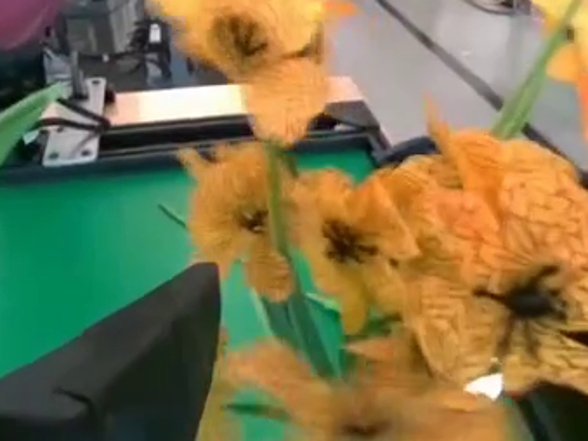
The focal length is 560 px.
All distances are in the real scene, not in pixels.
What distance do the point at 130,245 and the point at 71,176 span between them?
133mm

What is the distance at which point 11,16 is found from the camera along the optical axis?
139 millimetres

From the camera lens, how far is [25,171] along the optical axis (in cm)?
56.4

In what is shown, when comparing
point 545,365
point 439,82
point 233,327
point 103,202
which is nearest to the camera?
point 545,365

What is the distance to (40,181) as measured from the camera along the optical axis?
0.57 m

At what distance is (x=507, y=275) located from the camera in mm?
84

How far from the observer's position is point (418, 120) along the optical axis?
233.7 cm

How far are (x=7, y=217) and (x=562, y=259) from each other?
0.55m

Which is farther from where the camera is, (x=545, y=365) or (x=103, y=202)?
(x=103, y=202)

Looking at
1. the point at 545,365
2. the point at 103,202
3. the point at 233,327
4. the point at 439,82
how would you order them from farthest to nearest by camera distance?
the point at 439,82 → the point at 103,202 → the point at 233,327 → the point at 545,365

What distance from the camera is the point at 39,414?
0.184ft

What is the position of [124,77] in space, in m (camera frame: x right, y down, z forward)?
(-0.735, -0.623, 2.421)

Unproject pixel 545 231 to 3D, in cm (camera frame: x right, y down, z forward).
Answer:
(3.8, 0.2, 8.3)

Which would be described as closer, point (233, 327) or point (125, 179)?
point (233, 327)

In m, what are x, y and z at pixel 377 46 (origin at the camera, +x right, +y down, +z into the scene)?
(0.452, -0.943, 2.969)

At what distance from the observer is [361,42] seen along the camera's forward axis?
3014 millimetres

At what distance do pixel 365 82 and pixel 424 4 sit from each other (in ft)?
4.08

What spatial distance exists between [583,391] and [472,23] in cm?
353.9

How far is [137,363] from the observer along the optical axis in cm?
7.0

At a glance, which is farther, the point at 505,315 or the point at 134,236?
the point at 134,236

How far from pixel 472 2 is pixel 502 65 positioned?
0.98 meters

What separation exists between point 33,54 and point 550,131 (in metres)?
2.31

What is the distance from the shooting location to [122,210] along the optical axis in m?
0.54
